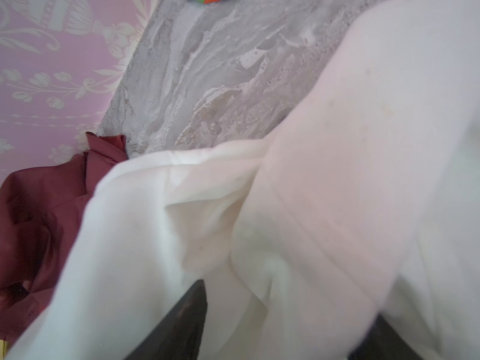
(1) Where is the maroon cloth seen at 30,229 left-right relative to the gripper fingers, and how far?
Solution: left 369 millimeters
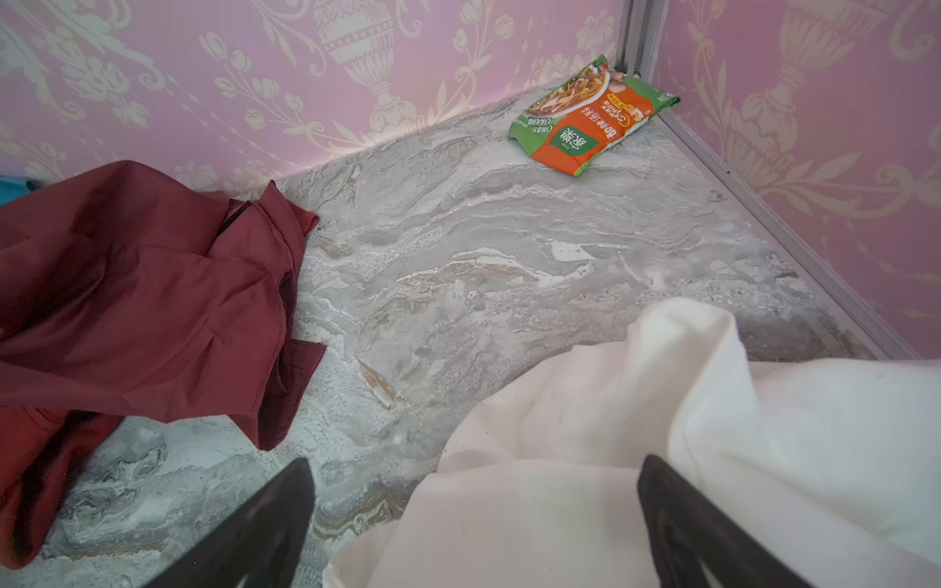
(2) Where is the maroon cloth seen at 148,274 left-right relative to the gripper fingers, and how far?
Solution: left 282 millimeters
